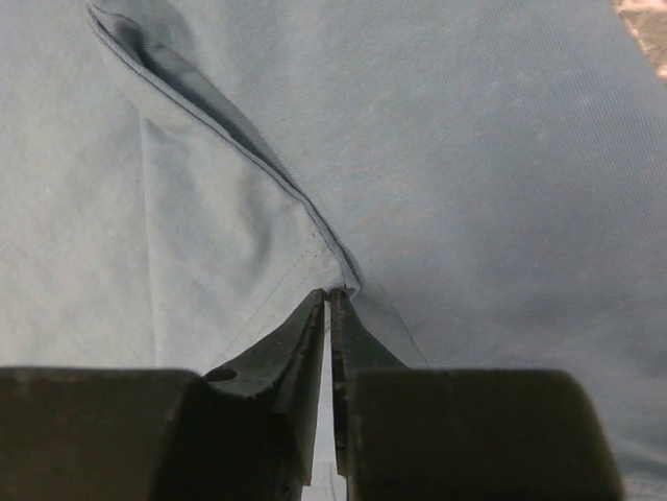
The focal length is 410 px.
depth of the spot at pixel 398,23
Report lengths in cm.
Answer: approximately 11 cm
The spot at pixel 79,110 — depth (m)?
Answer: approximately 0.16 m
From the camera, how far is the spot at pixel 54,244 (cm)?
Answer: approximately 20 cm
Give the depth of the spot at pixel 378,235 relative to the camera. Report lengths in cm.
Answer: approximately 14 cm
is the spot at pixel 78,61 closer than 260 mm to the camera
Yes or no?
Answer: yes
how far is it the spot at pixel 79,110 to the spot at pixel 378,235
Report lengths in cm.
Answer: approximately 13 cm
